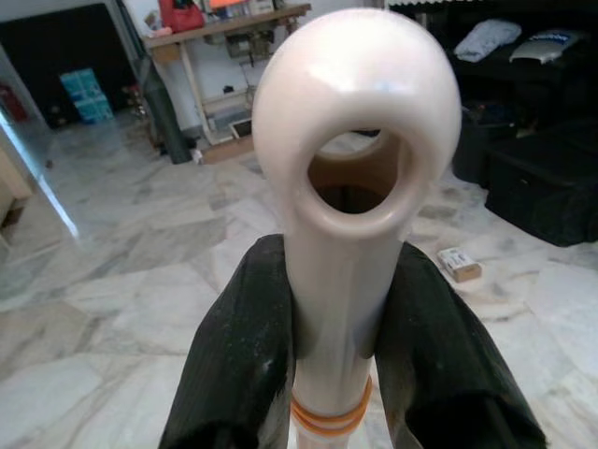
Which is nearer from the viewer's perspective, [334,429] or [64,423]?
[334,429]

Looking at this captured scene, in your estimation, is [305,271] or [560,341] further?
[560,341]

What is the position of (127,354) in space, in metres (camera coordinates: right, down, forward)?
(-0.513, 0.389, 1.121)

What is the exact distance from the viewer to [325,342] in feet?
0.253

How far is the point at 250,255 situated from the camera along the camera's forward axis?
0.278 feet

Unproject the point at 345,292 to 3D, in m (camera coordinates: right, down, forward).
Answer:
(0.008, 0.012, 0.067)

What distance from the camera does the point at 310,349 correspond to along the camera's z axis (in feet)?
0.259

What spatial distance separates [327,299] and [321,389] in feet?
0.112

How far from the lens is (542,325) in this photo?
974 millimetres

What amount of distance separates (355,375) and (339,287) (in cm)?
3.5

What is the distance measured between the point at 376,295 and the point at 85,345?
1.356 m

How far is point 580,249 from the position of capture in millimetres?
1166

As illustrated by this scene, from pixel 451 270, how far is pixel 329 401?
3.911 feet

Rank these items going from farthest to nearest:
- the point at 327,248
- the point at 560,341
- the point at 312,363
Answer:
the point at 560,341
the point at 312,363
the point at 327,248

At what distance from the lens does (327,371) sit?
85 millimetres

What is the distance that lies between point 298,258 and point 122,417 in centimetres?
111.2

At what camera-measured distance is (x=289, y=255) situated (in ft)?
0.225

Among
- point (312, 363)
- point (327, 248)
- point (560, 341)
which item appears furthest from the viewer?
point (560, 341)

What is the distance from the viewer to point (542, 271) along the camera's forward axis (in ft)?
3.681

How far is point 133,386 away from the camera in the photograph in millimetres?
1027

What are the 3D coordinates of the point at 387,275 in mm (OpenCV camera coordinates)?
(16, 9, 69)

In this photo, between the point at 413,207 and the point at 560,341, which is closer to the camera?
the point at 413,207

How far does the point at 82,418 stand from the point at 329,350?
116.3cm
